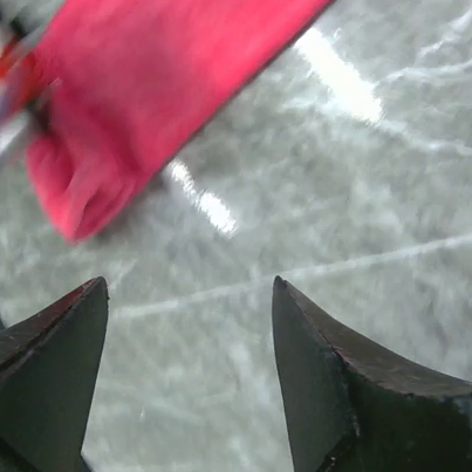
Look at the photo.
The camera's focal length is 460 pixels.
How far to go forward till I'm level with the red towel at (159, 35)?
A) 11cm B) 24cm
B
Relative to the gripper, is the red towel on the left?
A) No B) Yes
B
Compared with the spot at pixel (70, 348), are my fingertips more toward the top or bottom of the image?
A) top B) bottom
A
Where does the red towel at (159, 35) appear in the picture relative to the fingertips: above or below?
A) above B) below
A
